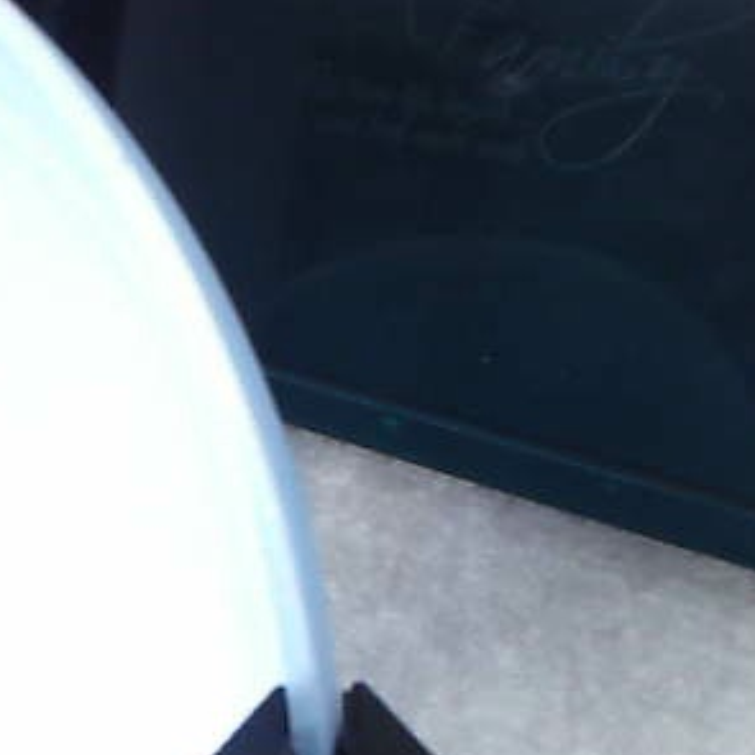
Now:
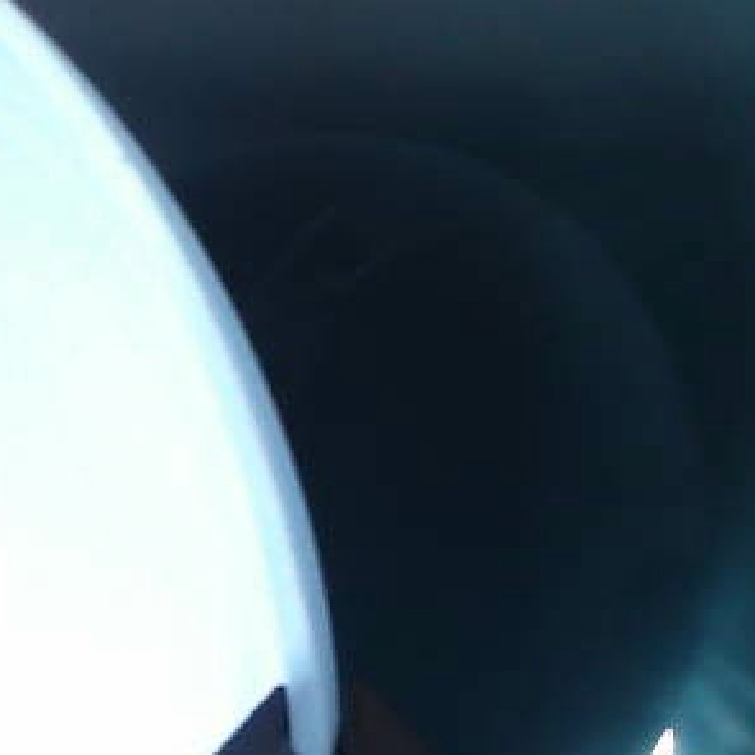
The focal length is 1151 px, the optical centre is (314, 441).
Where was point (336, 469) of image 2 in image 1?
[711, 187]
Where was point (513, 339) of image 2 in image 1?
out of view
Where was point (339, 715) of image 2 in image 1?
on the gripper
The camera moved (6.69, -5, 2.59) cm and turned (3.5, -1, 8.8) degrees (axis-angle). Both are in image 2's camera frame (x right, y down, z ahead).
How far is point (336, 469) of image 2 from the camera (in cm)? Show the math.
Match in image 1: (711, 187)
Lens distortion: small
Corrected for the turn = (711, 187) rotated by (-3.5, 1, -8.8) degrees = (690, 200)
Parallax in x = 690 - 336 = 354 px
Pixels from centre = 690 - 314 = 376 px
Depth = (focal length * move right - pixels from centre * move ahead) / parallax = (1151 * 6.69 - 376 * 2.59) / 354 = (7700.19 - 973.84) / 354 = 6726.35 / 354 = 19.0 cm
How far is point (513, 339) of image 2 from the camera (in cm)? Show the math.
Match in image 1: out of view, so can't triangulate
Depth by eye ~ 17.6 cm
